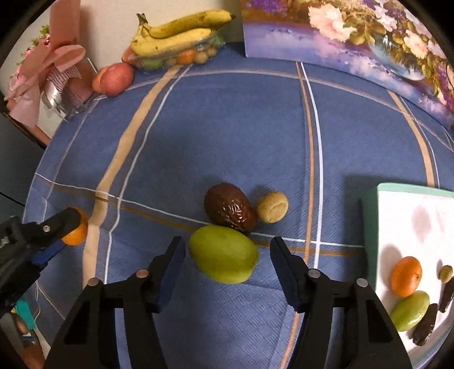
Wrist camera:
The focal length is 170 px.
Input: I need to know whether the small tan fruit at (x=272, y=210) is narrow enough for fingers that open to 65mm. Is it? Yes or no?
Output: yes
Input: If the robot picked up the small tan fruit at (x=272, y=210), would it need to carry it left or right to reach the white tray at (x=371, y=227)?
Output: right
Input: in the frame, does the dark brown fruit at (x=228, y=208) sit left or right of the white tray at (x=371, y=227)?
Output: left
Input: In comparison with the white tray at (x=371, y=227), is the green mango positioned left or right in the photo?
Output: left
